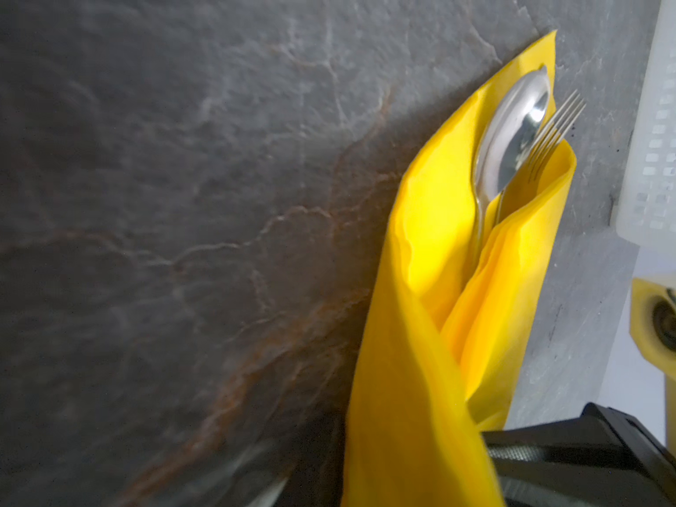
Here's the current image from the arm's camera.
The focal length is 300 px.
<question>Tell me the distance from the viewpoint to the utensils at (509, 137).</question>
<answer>0.104 metres</answer>
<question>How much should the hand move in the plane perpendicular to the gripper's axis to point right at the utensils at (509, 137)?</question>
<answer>Right by 0.046 metres and up by 0.077 metres</answer>
